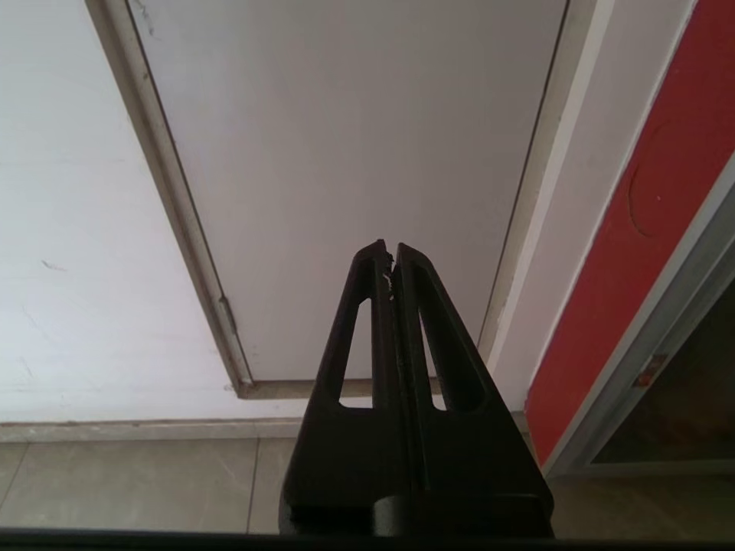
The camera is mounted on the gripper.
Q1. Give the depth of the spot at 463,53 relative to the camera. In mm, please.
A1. Approx. 619 millimeters

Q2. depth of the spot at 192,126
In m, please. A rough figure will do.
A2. Approx. 0.67 meters

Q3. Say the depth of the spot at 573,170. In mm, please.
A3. Approx. 718 millimeters

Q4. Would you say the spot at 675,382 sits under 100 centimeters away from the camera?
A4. Yes

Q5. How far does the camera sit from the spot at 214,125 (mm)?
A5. Approx. 674 millimeters

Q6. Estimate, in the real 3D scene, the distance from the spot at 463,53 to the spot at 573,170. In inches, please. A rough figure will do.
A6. Approx. 9 inches

